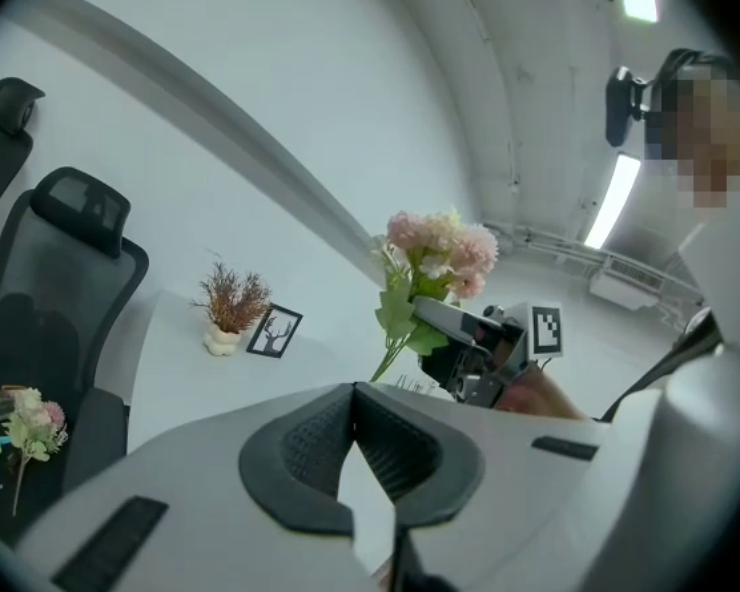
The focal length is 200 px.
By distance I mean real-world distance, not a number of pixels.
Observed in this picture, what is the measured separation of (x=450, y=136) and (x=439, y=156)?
0.30m

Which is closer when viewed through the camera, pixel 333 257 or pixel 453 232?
pixel 453 232

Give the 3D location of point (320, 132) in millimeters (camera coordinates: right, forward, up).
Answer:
(-199, 685, 695)

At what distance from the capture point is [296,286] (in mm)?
1030

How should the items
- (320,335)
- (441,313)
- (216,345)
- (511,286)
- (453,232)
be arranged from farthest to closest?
(511,286), (320,335), (216,345), (441,313), (453,232)

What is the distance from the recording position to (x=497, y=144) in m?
1.51

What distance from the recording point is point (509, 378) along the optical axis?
0.625 feet

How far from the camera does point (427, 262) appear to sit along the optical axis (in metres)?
0.20

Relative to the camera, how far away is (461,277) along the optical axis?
21.0 cm

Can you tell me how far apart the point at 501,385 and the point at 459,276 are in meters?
0.14

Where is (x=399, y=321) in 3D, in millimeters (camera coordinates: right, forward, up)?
(33, 218, -28)

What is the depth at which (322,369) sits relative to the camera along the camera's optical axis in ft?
2.92

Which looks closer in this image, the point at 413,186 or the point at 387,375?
the point at 413,186

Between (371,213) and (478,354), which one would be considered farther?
(371,213)

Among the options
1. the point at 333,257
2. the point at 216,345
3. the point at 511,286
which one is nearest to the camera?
the point at 216,345

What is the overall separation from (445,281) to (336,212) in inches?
36.87

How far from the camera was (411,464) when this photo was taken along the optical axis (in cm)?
6.6

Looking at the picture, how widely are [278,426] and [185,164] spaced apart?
3.076ft

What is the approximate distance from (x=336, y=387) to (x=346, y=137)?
105.0 centimetres

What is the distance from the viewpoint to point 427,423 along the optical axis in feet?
0.22

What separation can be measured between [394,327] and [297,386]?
550 mm

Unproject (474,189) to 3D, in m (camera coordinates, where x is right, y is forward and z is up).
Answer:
(1.267, 2.104, 1.257)

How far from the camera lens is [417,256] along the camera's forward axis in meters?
0.20
